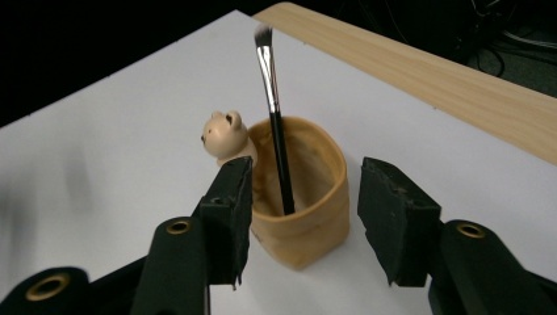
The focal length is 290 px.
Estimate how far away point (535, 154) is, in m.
0.24
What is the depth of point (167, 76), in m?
0.42
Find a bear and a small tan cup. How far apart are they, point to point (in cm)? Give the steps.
Bear: pixel (226, 141), depth: about 15.7 cm
Small tan cup: pixel (300, 235), depth: about 15.7 cm
Gap across the image: about 6.6 cm
Depth gap = 15.7 - 15.7 = 0.0 cm
Total distance = sqrt(gap across the image^2 + depth gap^2) = sqrt(6.6^2 + 0.0^2) = 6.6 cm
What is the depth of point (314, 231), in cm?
16.0
